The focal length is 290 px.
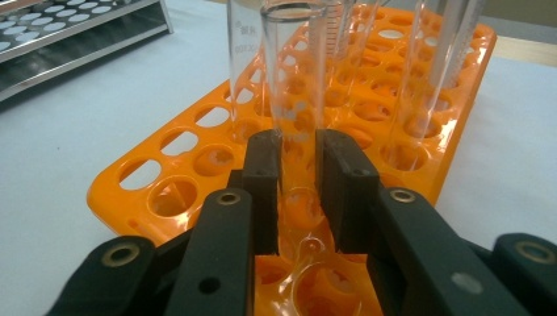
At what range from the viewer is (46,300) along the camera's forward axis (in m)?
0.135

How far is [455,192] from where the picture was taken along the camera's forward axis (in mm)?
165

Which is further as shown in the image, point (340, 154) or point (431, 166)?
point (431, 166)

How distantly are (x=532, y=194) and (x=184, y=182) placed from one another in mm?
189

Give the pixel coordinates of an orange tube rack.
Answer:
(171, 178)

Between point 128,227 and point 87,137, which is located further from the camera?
point 87,137

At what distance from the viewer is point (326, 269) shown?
0.085 metres

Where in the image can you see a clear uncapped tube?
(296, 99)

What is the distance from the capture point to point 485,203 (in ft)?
0.522

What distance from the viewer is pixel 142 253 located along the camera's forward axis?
57 mm

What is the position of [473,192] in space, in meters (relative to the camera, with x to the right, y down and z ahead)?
(0.113, 0.020, 0.164)

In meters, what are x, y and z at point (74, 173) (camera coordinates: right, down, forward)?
(-0.137, 0.010, 0.191)

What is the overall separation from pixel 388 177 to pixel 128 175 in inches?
4.32

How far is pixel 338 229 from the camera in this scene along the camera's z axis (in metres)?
0.078

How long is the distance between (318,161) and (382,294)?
0.128ft

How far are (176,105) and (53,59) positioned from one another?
0.131 meters

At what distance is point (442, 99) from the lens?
14.8cm

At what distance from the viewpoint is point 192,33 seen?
0.333 m

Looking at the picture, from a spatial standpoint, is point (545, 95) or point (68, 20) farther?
point (68, 20)
